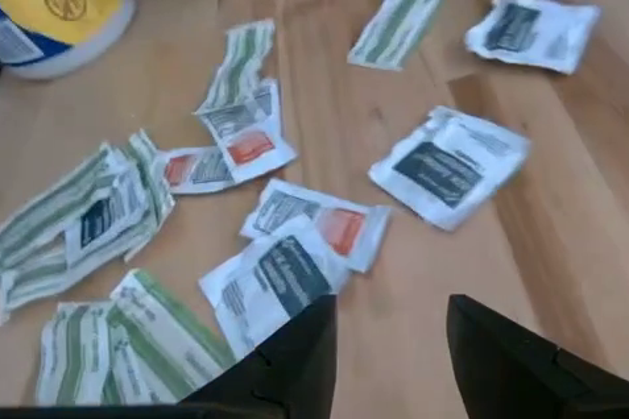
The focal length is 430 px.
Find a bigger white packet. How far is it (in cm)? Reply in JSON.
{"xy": [289, 269], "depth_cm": 17.9}
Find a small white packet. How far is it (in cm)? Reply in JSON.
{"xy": [447, 166], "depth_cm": 18.6}
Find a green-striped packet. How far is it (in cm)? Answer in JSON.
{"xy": [394, 30], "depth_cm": 24.1}
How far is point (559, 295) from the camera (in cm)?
15.1
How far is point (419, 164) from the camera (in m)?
0.190
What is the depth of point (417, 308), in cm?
16.1
